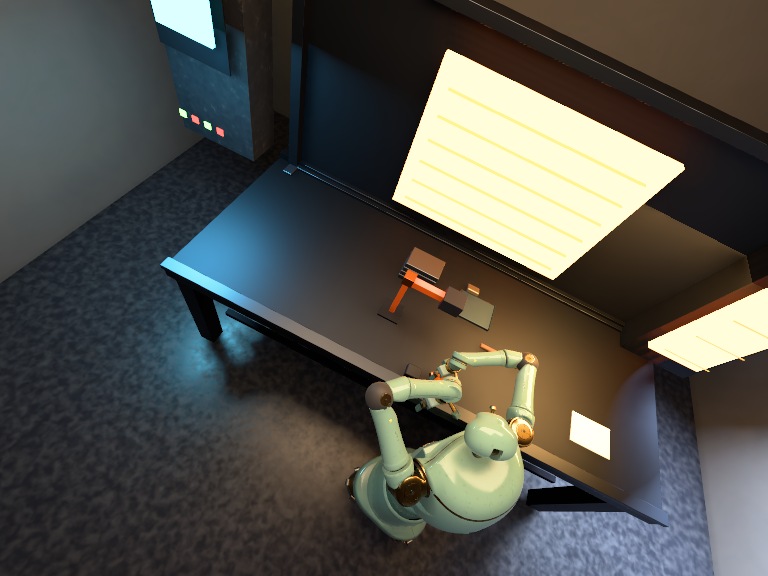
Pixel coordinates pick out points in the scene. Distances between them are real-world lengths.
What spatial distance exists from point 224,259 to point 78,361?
4.175 feet

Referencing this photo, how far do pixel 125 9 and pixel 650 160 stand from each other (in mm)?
3100

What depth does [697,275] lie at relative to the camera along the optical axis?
1829mm

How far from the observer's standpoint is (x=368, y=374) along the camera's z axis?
1.689 m

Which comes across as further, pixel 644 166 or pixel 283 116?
pixel 283 116

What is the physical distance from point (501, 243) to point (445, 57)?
3.338 ft

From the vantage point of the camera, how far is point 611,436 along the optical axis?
1844 mm

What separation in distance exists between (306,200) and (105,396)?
5.551 ft

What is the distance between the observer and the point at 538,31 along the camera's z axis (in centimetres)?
132.0

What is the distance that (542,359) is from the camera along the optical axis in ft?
6.534

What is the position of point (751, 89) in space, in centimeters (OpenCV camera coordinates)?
(241.5, -130.5, 231.5)

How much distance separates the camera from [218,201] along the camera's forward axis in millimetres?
3076

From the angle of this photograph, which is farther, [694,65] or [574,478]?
[694,65]

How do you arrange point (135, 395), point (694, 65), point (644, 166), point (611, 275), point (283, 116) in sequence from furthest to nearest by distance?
point (283, 116)
point (694, 65)
point (135, 395)
point (611, 275)
point (644, 166)

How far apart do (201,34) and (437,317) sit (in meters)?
1.773

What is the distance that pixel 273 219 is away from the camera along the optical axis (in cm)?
204.1

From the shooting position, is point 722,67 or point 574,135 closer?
point 574,135

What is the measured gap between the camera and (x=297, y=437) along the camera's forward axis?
2260 mm

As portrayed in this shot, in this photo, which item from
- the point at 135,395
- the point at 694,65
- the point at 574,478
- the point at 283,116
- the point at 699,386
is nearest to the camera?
the point at 574,478

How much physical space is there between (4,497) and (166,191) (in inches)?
88.21

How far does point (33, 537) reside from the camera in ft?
5.707

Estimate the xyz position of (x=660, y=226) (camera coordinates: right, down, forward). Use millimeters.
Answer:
(1348, -300, 1718)

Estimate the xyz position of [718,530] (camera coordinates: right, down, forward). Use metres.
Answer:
(2.423, 1.756, 2.552)
